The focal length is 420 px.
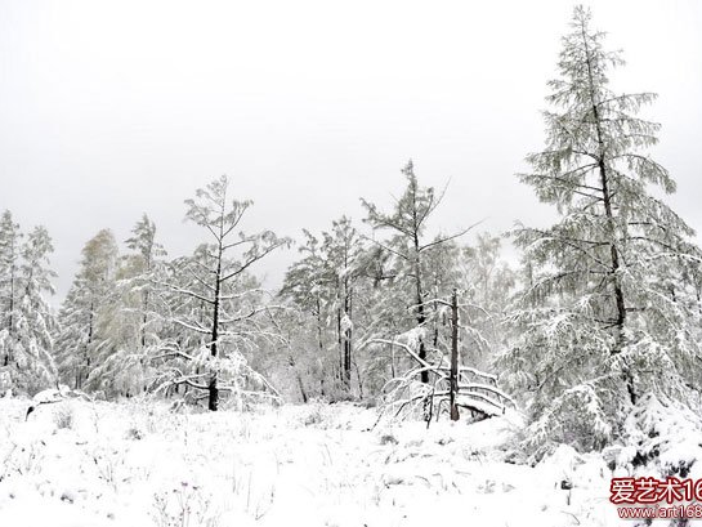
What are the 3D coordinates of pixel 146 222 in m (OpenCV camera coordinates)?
(-11.98, -2.40, 24.79)

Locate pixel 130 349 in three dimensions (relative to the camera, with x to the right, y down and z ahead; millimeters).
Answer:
(-11598, 4563, 22340)

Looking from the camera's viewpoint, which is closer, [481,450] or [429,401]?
[481,450]

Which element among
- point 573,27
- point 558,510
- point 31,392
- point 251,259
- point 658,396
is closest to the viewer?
point 558,510

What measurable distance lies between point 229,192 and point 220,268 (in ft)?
10.2

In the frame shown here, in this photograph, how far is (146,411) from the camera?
11.1 meters

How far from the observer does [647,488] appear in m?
4.80

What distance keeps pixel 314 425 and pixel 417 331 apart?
4823 millimetres

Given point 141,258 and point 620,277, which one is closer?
point 620,277

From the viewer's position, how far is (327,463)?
6723 mm

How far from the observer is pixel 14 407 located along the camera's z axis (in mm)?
13246

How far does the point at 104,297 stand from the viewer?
25564mm

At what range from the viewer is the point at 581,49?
9064 mm

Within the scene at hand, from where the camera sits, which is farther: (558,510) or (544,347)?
(544,347)

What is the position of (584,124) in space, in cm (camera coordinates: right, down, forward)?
(493, -293, 866)

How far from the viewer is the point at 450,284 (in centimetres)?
1729

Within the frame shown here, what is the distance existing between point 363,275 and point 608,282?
10.3m

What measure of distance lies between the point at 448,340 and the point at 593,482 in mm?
11303

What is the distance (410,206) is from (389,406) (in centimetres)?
860

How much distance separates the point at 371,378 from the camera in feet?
64.9

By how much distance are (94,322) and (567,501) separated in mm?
29356

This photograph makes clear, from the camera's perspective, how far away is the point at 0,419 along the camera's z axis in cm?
910

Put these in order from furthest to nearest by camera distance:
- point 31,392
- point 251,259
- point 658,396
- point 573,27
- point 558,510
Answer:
point 31,392 → point 251,259 → point 573,27 → point 658,396 → point 558,510
